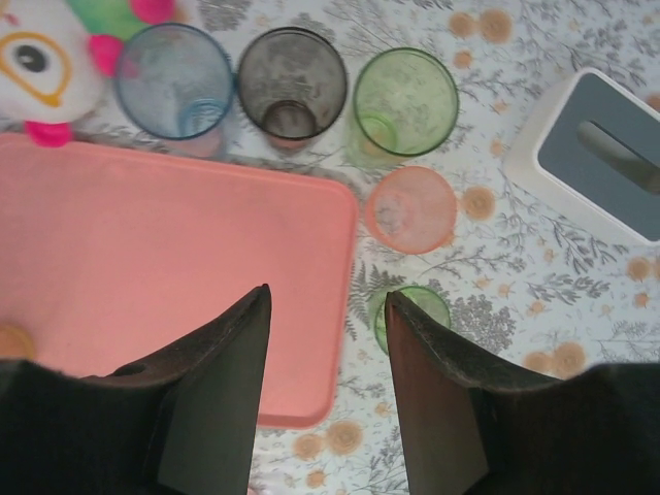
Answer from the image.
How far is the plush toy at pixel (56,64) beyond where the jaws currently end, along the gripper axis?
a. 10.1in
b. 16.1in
a. 10.1in
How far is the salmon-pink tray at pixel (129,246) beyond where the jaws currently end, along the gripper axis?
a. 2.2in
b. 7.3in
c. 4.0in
b. 7.3in
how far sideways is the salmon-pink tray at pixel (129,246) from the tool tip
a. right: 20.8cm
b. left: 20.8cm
b. left: 20.8cm
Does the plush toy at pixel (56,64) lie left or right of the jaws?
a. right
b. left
b. left
